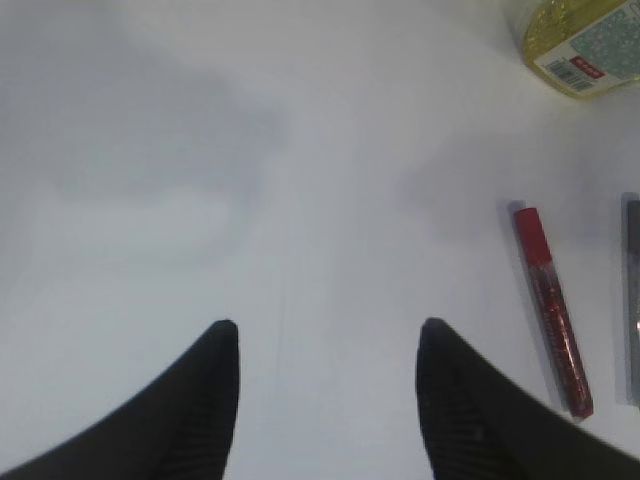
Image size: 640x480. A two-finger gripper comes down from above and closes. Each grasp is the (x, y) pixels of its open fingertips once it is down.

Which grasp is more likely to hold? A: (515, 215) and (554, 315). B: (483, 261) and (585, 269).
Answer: B

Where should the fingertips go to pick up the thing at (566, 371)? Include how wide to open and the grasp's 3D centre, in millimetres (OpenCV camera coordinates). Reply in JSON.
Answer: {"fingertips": [[520, 320], [576, 302]], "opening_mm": 36, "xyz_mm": [135, 52, 294]}

